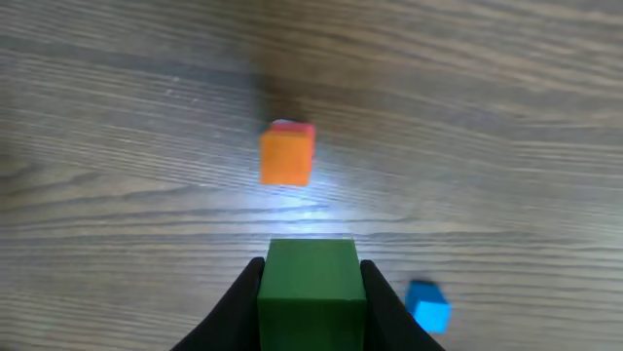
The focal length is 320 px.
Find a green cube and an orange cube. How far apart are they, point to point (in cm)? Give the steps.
Green cube: at (310, 285), depth ≈ 8.1 cm
Orange cube: at (286, 159), depth ≈ 19.1 cm
Offset across the image ≈ 4.1 cm
Depth offset = 19.1 − 8.1 = 11.0 cm
Distance = √(offset across the image² + depth offset²) = √(4.1² + 11.0²) = 11.7 cm
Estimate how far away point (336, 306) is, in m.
0.077
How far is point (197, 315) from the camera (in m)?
0.281
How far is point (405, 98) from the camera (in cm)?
23.4
